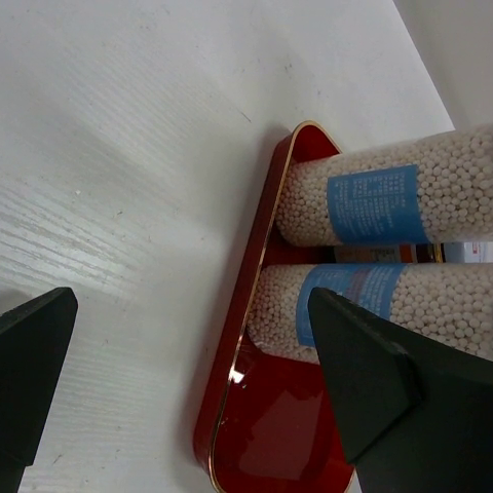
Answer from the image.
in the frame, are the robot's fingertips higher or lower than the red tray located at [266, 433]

higher

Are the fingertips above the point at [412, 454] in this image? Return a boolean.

true

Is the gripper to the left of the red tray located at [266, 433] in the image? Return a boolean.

true

